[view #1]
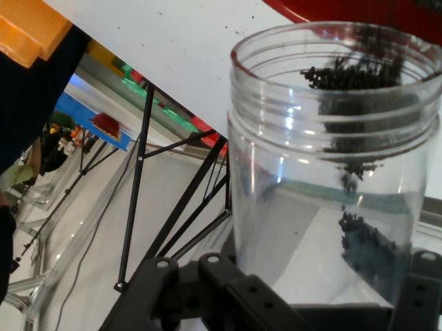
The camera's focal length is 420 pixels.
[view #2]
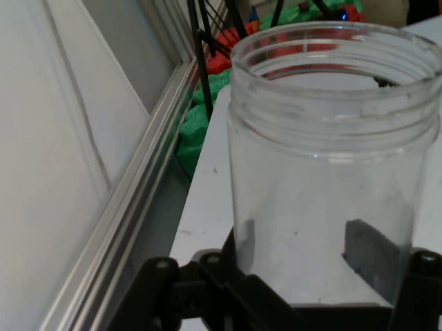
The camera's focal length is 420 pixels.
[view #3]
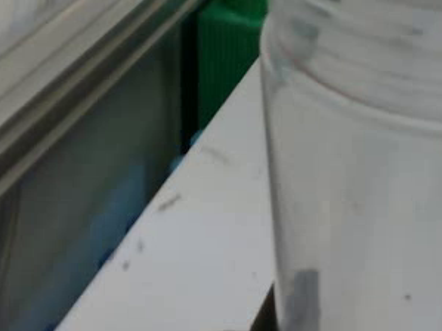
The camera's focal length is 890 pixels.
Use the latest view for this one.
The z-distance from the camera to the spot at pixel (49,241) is 83cm.
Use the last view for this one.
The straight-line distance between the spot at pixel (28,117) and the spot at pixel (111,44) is 11cm.
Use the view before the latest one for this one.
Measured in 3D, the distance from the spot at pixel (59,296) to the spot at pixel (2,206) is 15cm.
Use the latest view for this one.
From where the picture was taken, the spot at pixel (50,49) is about 65cm away.
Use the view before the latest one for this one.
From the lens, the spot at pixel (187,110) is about 102cm away.
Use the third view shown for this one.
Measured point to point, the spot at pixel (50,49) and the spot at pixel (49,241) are 24cm apart.
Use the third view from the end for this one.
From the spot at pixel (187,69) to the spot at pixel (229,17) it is 21cm.
